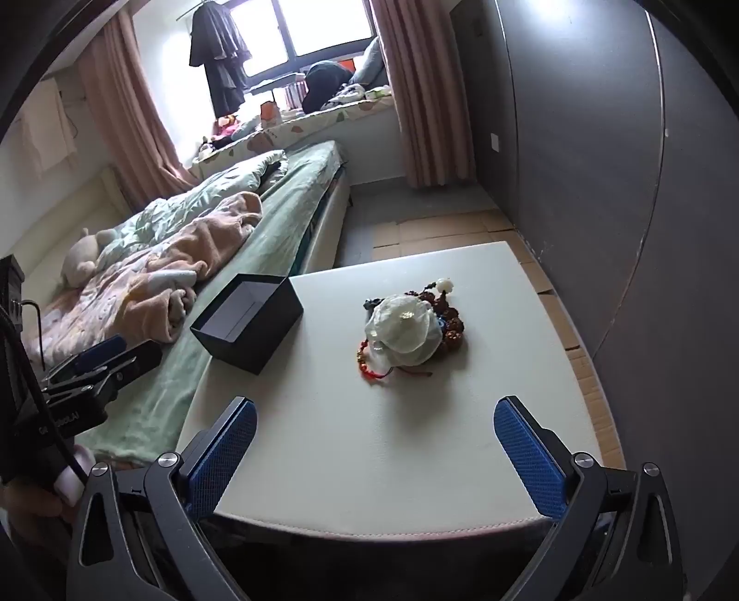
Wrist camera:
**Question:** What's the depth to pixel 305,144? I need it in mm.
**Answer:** Around 1520 mm

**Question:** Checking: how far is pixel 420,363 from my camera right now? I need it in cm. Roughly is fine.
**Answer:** Around 28 cm

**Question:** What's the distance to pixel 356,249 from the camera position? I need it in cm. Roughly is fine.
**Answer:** Around 133 cm

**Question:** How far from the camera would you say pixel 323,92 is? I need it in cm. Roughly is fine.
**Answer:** Around 149 cm

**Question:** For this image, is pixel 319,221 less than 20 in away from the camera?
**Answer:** No

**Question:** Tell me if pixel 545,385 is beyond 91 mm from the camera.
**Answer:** Yes

